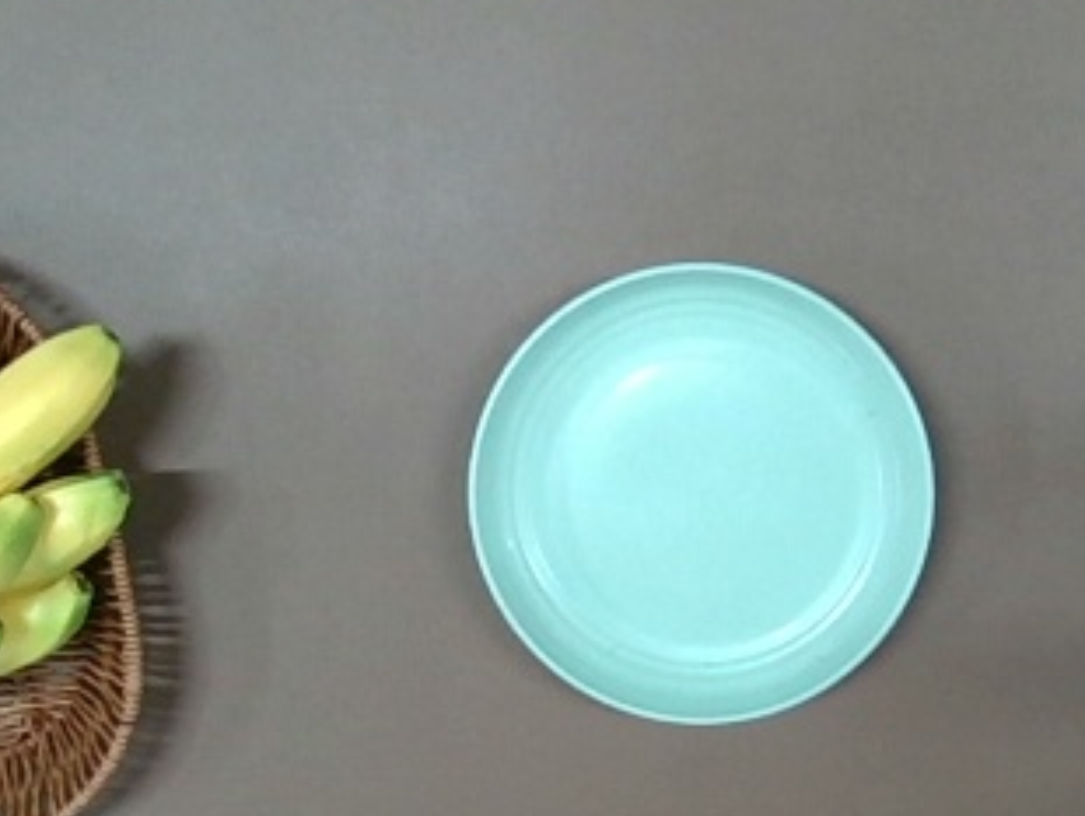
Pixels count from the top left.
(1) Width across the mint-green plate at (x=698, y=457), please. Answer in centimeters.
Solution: around 19.8 cm
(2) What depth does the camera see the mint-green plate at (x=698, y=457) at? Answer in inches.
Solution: around 23.5 in
